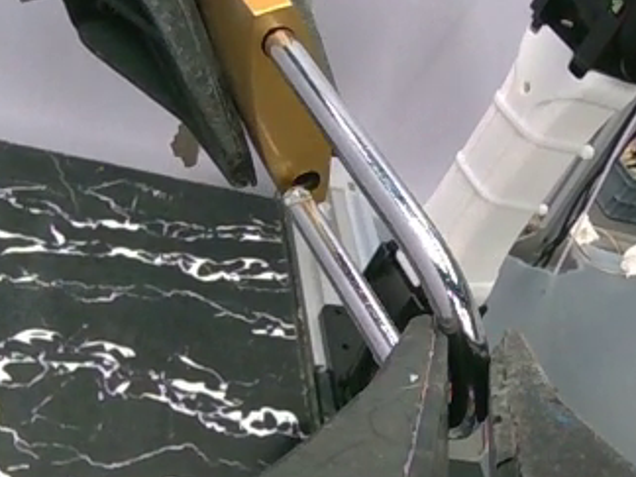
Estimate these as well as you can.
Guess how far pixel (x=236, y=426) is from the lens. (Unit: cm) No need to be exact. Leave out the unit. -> 63
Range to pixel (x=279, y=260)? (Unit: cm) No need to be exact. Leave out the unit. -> 79
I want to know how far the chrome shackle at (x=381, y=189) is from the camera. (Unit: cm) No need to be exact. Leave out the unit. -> 14
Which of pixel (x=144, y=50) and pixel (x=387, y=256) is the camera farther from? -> pixel (x=387, y=256)
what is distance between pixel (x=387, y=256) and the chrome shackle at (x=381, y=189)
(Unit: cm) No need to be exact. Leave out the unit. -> 45
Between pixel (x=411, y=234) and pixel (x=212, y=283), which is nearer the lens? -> pixel (x=411, y=234)
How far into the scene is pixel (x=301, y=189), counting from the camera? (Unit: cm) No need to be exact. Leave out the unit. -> 19
